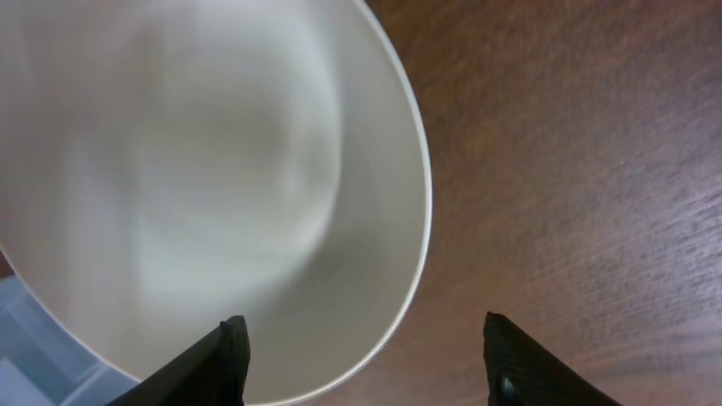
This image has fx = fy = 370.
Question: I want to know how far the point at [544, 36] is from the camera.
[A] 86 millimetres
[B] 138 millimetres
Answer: B

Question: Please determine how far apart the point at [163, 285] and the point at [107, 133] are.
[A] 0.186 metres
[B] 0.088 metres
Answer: B

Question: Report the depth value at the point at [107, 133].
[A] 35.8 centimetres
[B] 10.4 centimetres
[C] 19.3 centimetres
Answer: C

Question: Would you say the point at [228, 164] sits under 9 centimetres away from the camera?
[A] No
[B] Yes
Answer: A

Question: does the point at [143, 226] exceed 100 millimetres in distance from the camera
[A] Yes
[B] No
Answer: A

